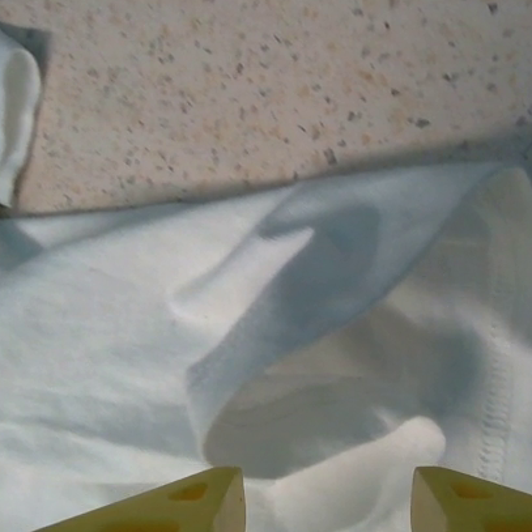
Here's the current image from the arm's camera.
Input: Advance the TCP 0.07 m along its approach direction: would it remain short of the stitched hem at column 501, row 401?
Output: no
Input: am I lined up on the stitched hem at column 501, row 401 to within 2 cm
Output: no
